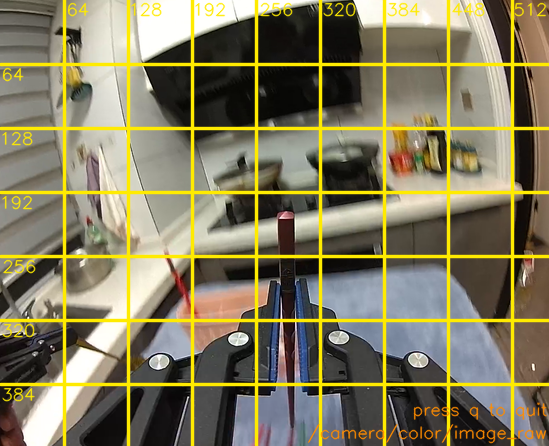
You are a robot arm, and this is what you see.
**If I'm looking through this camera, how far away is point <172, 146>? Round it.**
around 112 centimetres

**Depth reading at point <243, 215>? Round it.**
around 108 centimetres

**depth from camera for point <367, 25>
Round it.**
around 70 centimetres

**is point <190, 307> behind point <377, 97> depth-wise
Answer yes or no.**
no

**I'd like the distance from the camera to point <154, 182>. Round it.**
around 96 centimetres

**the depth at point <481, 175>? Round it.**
around 86 centimetres

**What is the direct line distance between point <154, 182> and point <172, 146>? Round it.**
around 25 centimetres

